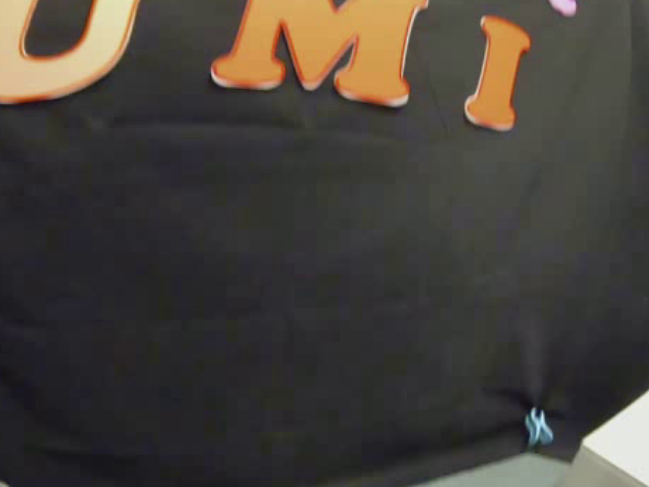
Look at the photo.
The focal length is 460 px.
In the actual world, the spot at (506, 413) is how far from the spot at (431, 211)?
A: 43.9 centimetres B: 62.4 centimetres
B
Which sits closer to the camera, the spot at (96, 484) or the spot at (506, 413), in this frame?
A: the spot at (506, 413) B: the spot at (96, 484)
B
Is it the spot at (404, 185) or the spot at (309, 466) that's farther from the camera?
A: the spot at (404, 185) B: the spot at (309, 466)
B
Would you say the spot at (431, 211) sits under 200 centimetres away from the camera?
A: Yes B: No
A
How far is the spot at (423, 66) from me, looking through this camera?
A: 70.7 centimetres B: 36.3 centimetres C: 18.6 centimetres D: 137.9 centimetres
A
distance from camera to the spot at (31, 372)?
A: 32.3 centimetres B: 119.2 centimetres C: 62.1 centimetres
C
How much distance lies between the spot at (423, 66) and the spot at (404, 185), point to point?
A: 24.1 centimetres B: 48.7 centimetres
A
